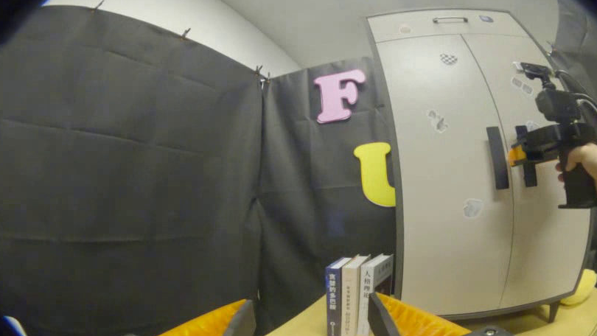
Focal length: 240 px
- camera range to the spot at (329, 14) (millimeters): 1994
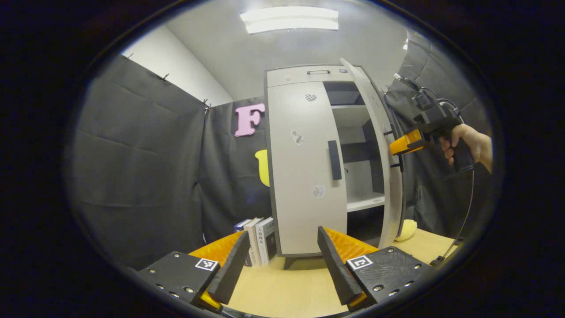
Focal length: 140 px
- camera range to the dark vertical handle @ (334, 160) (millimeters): 458
